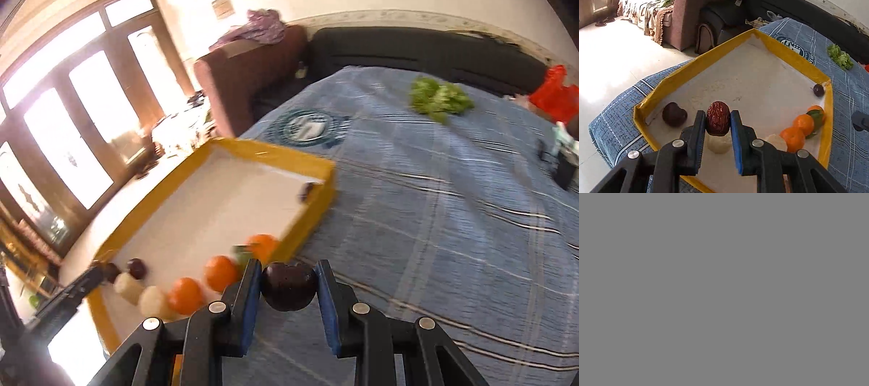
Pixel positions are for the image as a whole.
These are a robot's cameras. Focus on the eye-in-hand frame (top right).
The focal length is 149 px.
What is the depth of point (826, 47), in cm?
52.1
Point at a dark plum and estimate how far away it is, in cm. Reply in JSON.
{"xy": [675, 114], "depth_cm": 15.9}
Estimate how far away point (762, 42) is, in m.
0.338
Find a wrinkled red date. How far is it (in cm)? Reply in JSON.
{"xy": [718, 121], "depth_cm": 10.5}
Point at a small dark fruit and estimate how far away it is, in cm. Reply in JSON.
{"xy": [819, 90], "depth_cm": 26.6}
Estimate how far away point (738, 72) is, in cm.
26.5
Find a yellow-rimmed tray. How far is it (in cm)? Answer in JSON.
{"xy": [680, 72], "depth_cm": 18.3}
